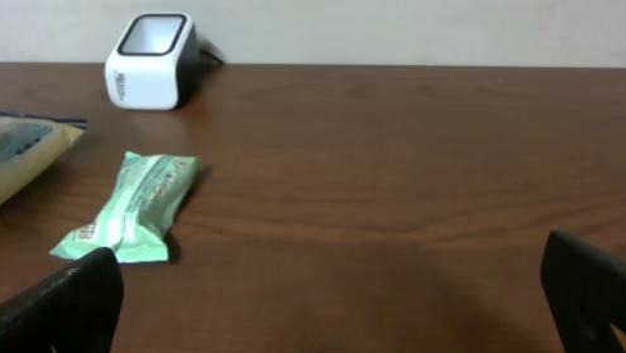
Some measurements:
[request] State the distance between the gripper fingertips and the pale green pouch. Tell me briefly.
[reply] About 23.2 cm.
